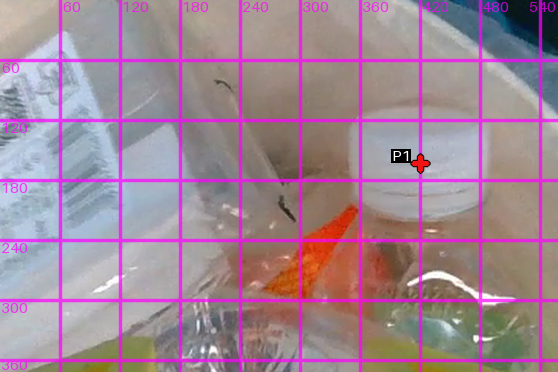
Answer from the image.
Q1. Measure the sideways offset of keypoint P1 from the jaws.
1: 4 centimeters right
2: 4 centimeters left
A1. 1

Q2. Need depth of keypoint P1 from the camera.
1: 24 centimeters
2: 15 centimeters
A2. 2

